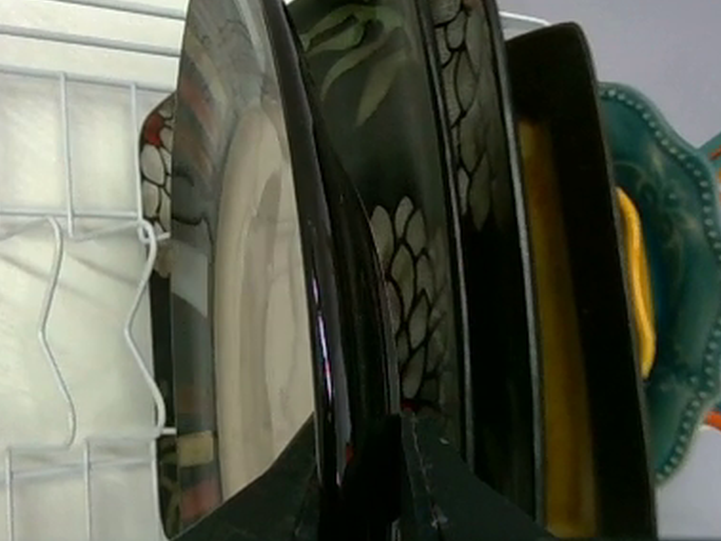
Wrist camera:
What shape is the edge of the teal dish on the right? Wavy and scalloped
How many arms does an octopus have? An octopus has eight arms.
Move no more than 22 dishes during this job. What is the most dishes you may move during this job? I may move at most 22 dishes.
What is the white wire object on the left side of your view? It is a dish rack.
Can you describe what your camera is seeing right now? I see several dishes standing on edge, close together, in a wire rack. Many are dark with painted patterns, and other colors show among them on the right. The empty part of the rack is on the left, over a pale surface.
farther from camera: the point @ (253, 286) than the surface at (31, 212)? nope
